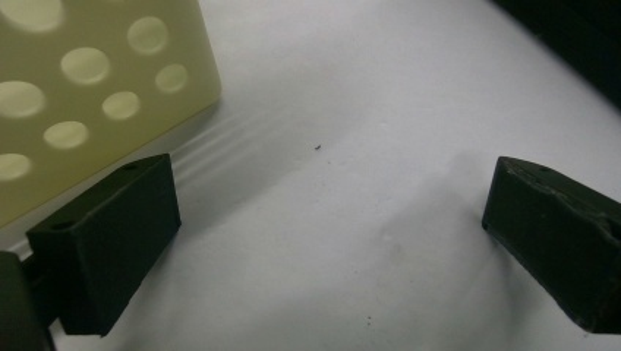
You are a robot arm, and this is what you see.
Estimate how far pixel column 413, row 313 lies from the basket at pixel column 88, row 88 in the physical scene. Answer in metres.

0.101 m

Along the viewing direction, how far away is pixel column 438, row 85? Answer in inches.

4.7 in

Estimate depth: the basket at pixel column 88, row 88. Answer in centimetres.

7.5 cm

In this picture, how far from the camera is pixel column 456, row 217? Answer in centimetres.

9.8 cm

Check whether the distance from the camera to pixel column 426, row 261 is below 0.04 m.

no

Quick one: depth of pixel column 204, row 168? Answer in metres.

0.103 m

